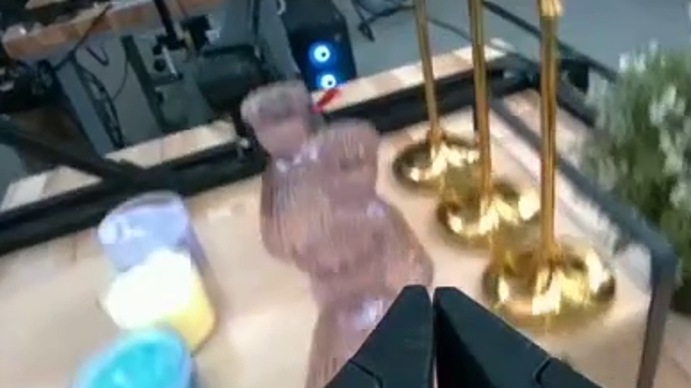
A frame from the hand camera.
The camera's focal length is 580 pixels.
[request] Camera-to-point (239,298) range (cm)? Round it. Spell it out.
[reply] Thirty-four centimetres.
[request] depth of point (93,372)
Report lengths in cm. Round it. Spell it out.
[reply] Twenty-six centimetres.
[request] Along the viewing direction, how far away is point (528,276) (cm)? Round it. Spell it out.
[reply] Twenty-nine centimetres.
